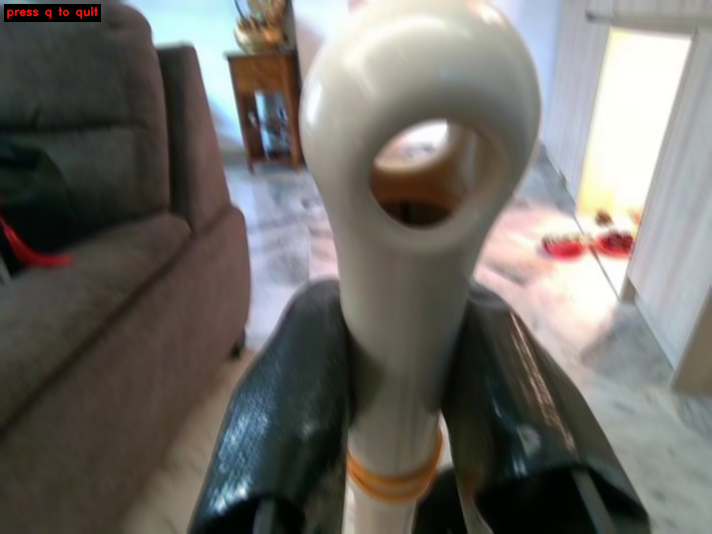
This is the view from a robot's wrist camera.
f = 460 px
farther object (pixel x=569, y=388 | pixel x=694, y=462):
pixel x=694, y=462
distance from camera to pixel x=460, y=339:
7.7cm
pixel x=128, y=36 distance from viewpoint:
83.5cm
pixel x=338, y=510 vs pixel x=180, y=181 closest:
pixel x=338, y=510
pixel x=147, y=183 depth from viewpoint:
87.9cm
